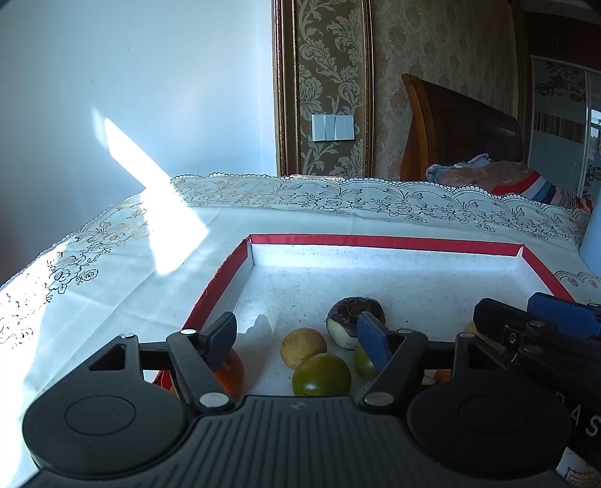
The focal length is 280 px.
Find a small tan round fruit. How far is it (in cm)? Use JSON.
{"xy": [303, 343], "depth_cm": 16.7}
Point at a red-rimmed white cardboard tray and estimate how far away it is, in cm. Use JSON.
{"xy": [280, 283], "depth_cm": 26.1}
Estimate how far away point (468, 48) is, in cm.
116.5
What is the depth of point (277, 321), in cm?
21.9
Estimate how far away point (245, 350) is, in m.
0.192
